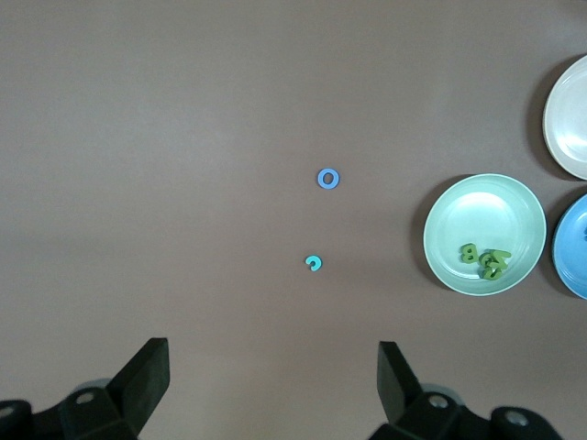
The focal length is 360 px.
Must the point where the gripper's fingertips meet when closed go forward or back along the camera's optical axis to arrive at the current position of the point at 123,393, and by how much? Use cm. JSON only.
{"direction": "back", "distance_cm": 5.1}

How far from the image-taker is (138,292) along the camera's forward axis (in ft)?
1.94

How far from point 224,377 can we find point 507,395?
507 mm

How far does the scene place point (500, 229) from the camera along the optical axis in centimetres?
58.6

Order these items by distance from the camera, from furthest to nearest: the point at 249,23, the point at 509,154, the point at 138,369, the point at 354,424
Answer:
1. the point at 354,424
2. the point at 509,154
3. the point at 249,23
4. the point at 138,369

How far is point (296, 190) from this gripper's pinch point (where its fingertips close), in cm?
42.3

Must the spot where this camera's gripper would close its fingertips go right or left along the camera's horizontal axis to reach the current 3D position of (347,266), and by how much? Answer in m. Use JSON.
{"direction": "right", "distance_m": 0.095}

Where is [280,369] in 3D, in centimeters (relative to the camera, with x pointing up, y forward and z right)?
(-25.4, 61.6, -2.8)

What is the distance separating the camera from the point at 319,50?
1.775ft

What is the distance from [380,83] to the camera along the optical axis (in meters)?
0.55

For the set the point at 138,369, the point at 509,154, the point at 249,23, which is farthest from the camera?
the point at 509,154

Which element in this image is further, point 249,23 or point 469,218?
point 469,218

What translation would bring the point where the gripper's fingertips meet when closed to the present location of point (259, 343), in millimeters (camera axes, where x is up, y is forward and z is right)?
(-142, 444, -53)

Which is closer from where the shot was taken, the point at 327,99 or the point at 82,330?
the point at 327,99

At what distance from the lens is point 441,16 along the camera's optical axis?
538 millimetres

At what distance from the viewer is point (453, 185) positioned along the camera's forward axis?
54.9 cm

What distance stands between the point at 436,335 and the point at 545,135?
36.9 cm

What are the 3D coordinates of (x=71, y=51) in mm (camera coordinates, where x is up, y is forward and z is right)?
(260, 532, -339)

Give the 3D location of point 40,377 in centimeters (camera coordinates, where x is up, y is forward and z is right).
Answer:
(-26.4, 60.8, -44.1)

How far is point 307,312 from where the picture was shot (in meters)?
0.60

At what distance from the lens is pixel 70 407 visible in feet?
0.33

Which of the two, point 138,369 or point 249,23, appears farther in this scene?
point 249,23

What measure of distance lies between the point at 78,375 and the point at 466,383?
2.231ft

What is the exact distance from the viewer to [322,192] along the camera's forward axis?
1.879 ft

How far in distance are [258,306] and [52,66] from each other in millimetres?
490

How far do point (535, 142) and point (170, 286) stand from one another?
64.1 cm

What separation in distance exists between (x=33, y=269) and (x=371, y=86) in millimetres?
620
